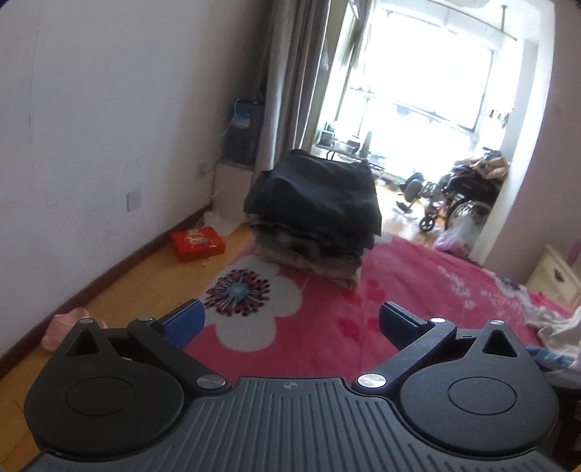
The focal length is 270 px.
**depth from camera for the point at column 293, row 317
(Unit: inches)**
The depth is 19 in.

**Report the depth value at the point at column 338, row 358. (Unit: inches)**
17 in, roughly.

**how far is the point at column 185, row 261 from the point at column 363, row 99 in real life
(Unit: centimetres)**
Roughly 243 cm.

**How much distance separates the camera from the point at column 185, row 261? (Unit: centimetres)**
Around 126 cm.

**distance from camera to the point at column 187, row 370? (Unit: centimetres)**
Depth: 6 cm.

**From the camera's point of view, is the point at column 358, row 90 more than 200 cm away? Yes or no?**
yes

